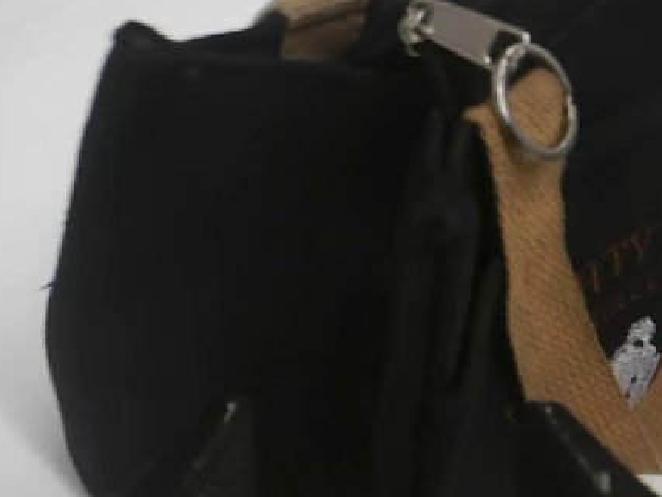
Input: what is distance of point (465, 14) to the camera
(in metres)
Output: 0.147 m.
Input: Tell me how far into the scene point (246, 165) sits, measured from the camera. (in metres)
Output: 0.158 m.
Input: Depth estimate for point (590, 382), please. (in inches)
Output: 7.1 in.
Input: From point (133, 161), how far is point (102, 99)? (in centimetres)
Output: 1.5 cm.
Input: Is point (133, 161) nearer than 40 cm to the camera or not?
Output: Yes.
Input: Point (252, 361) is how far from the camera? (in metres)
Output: 0.181 m.
